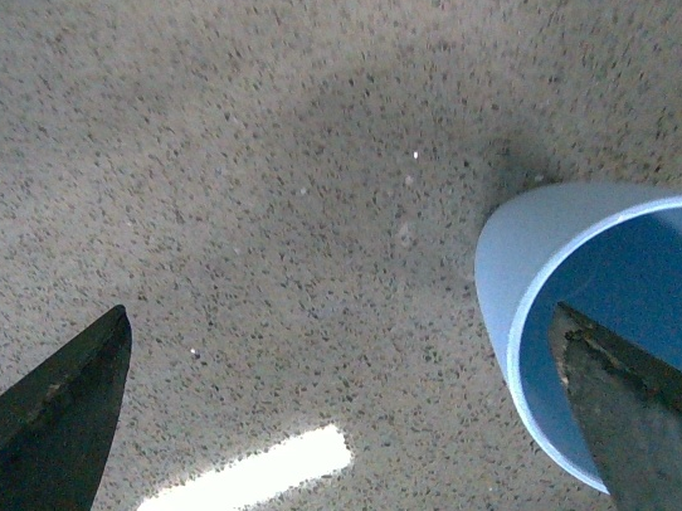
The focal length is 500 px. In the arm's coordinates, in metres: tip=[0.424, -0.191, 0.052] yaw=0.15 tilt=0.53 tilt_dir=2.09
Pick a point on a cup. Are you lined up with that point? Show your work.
Cup: at (525, 286)
Spot straight below the gripper: (359, 253)
Offset right in the picture ≈ 0.043 m
Offset up in the picture ≈ 0.006 m (measured parallel to the ground, though from here the point appears below the landing spot)
Picture right, in the arm's axes = (cos(yaw), sin(yaw)) = (cos(0.15), sin(0.15)) = (0.989, 0.149)
Picture up, in the arm's axes = (-sin(yaw), cos(yaw)) = (-0.149, 0.989)
Move = offset right * picture right + offset up * picture up = 0.043 * (0.989, 0.149) + 0.006 * (-0.149, 0.989) = (0.042, 0.012) m
New position = tip + move = (0.424, -0.191) + (0.042, 0.012) = (0.466, -0.179) m
Length of the move = sqrt(0.042^2 + 0.012^2) = 0.044 m
Lined up (within 0.02 m)? 0.044 >= 0.02, so no
